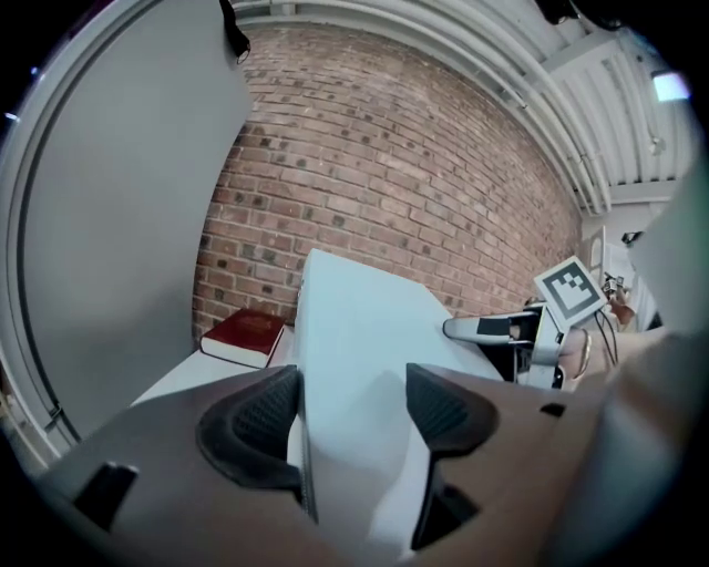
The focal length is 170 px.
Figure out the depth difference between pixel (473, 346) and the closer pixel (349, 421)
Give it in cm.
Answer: 7.4
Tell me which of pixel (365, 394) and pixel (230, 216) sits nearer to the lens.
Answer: pixel (365, 394)
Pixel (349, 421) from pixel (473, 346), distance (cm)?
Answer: 14.8
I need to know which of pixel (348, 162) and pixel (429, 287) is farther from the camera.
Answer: pixel (429, 287)
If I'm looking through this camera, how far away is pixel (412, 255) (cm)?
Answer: 63.7
